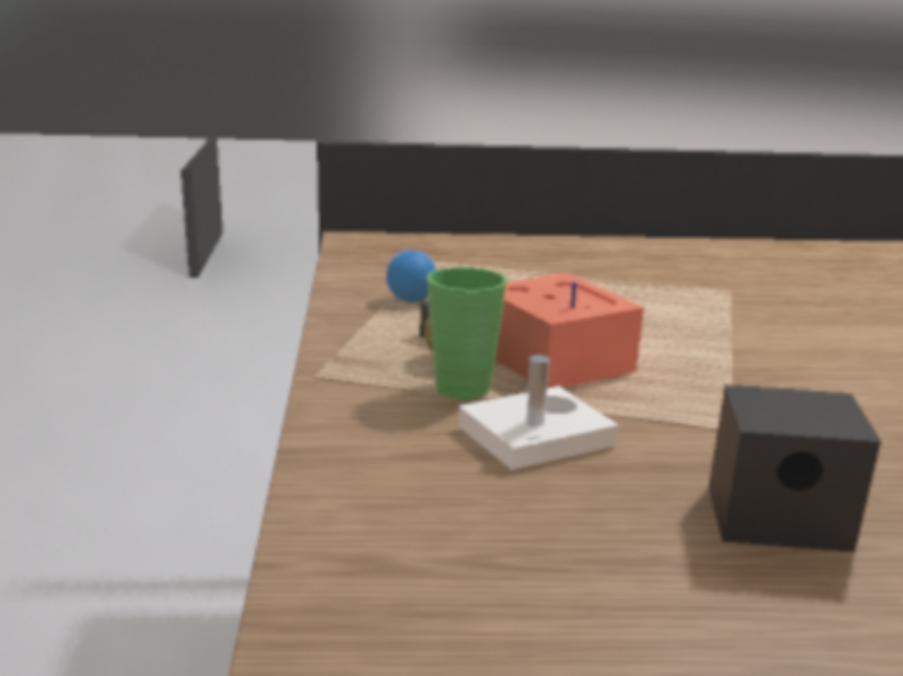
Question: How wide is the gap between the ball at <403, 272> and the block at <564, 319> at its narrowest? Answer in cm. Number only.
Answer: 12.6

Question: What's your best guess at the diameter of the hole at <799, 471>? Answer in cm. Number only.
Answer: 2.9

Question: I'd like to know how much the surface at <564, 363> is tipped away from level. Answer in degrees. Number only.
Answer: 90

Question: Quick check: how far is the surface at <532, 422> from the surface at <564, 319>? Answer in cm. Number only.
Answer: 13.8

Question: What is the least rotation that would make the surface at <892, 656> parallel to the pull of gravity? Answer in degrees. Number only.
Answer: 90

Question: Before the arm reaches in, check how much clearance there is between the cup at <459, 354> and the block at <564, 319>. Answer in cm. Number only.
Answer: 3.3

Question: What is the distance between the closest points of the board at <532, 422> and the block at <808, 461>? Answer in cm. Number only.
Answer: 8.7

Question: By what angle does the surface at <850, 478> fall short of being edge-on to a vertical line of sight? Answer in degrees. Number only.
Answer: 0

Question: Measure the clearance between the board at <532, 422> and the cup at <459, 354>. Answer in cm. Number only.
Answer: 4.2

